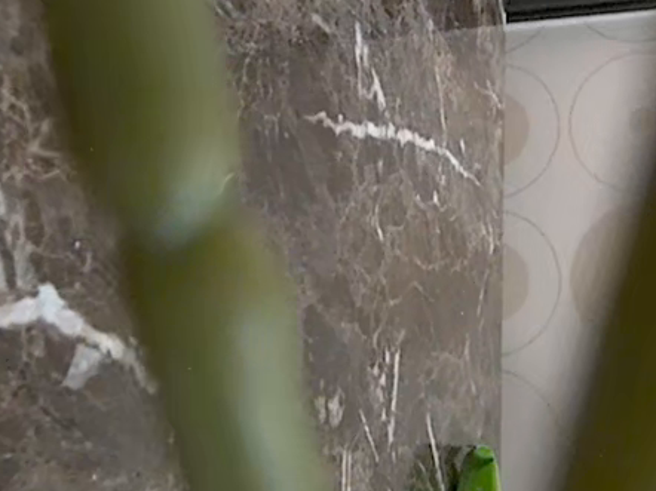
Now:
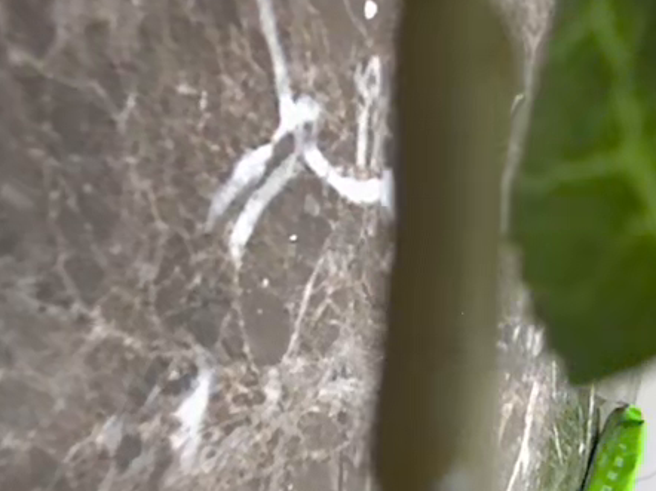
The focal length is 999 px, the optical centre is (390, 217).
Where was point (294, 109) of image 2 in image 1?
out of view
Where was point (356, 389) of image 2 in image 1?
out of view
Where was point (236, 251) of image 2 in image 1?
out of view
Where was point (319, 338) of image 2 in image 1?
out of view
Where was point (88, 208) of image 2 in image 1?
out of view
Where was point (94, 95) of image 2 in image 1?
out of view
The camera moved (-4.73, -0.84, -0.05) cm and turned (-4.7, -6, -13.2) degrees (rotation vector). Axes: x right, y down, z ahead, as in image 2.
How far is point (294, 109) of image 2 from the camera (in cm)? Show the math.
In image 1: out of view, so can't triangulate
Depth by eye ~ 16.8 cm
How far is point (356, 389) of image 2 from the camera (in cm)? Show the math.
In image 1: out of view, so can't triangulate
Depth by eye ~ 21.8 cm
